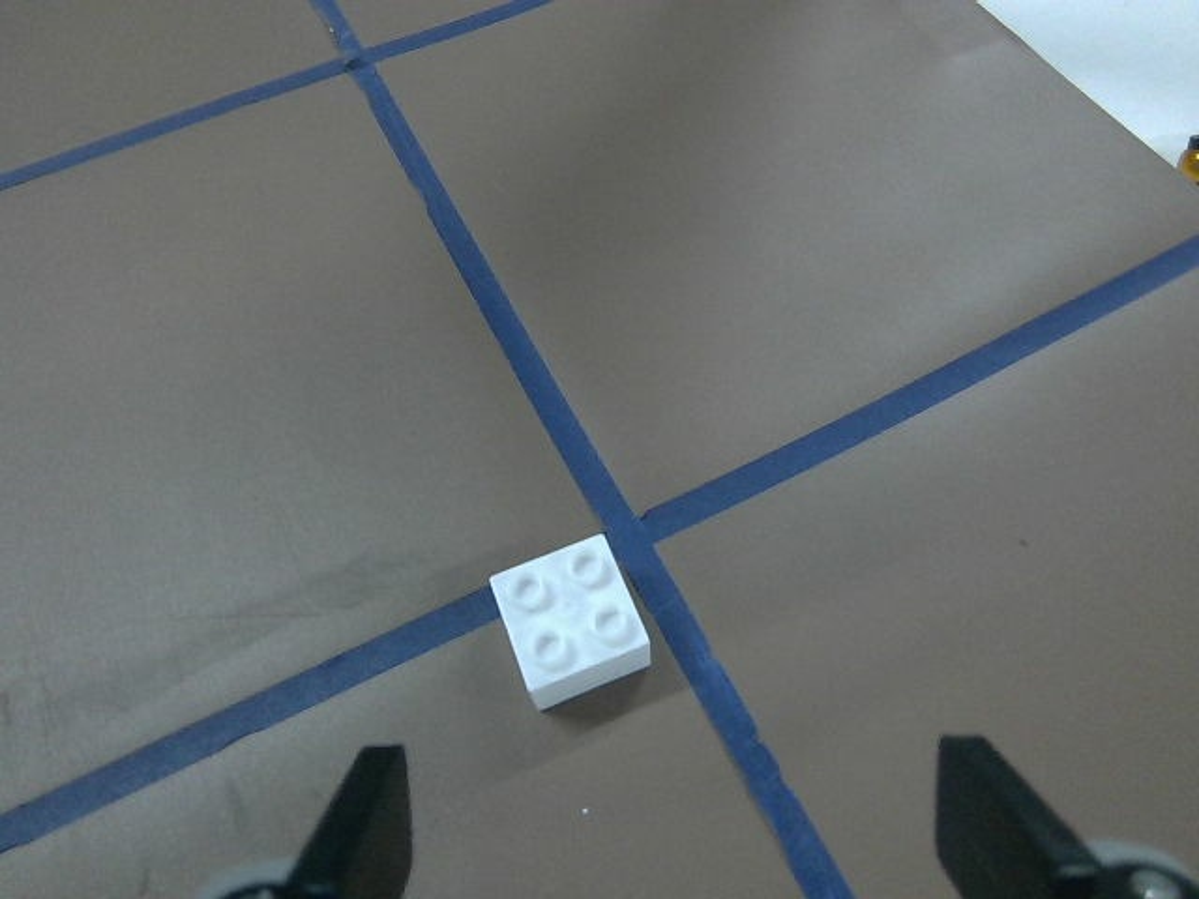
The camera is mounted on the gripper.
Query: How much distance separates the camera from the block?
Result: 21.3 centimetres
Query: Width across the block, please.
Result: 3.1 centimetres
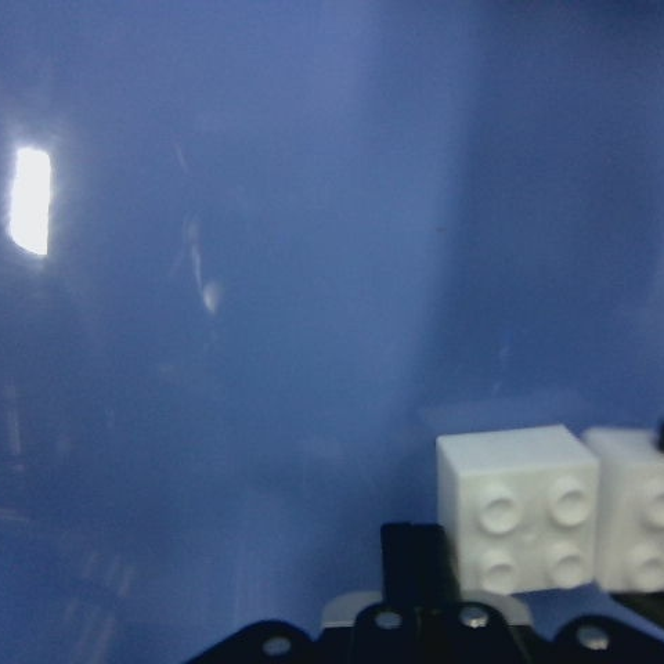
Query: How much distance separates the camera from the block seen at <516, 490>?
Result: 14.4 centimetres
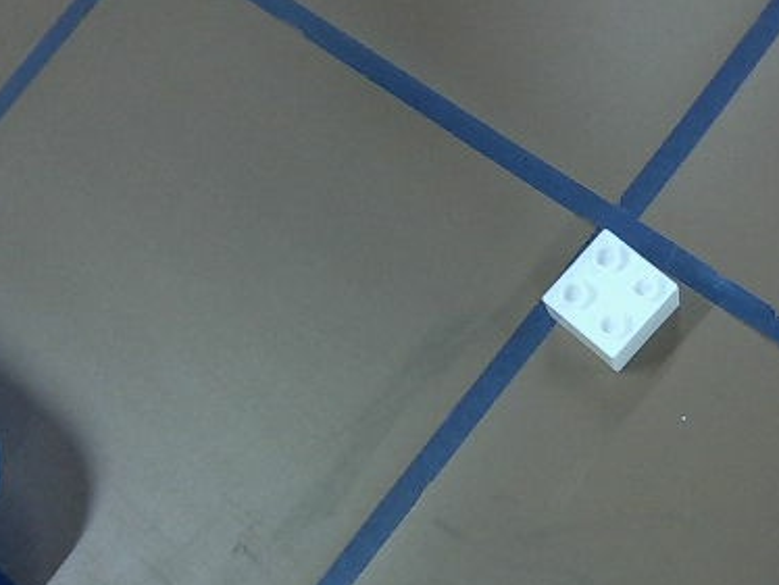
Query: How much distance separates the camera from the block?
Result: 31.2 centimetres
